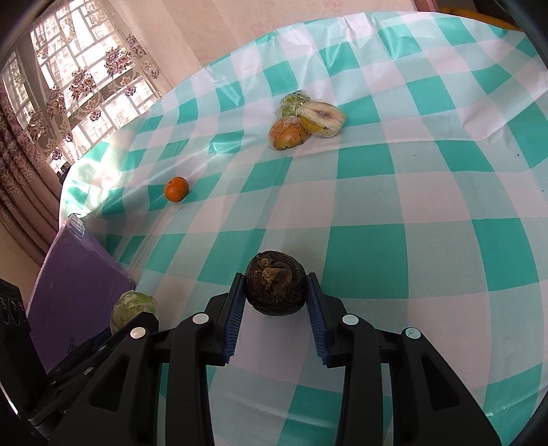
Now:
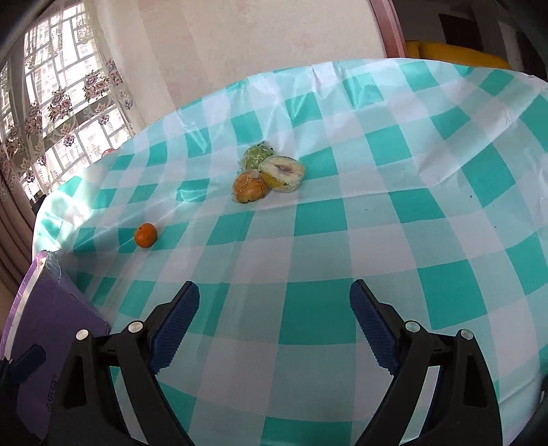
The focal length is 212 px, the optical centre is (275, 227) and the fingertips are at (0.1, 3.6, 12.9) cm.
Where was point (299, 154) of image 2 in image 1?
[338, 102]
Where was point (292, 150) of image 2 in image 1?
[330, 98]
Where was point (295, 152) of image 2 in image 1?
[334, 100]
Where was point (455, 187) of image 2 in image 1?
[502, 144]
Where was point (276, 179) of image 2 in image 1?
[316, 123]
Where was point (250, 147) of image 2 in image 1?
[285, 96]
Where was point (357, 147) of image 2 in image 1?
[399, 96]
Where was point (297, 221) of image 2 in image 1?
[339, 164]
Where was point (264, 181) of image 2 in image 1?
[303, 127]
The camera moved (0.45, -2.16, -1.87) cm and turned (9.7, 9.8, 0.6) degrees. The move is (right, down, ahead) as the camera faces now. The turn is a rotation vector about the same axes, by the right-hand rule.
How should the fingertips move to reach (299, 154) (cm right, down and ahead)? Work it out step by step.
Same point in image 1: (338, 102)
Lens distortion: too large to triangulate
Depth by eye ≈ 32.6 cm
Right of the camera ≈ 3.8 cm
Down from the camera ≈ -11.8 cm
Offset = (right, down, depth) − fingertips = (3.8, -11.8, 32.6) − (0.1, 3.6, 12.9) = (3.7, -15.4, 19.7) cm
Between the fingers? no
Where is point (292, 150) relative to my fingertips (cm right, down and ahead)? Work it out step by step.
Same point in image 1: (330, 98)
Lens distortion: too large to triangulate
Depth by eye ≈ 33.2 cm
Right of the camera ≈ 2.7 cm
Down from the camera ≈ -12.7 cm
Offset = (right, down, depth) − fingertips = (2.7, -12.7, 33.2) − (0.1, 3.6, 12.9) = (2.6, -16.3, 20.3) cm
Between the fingers? no
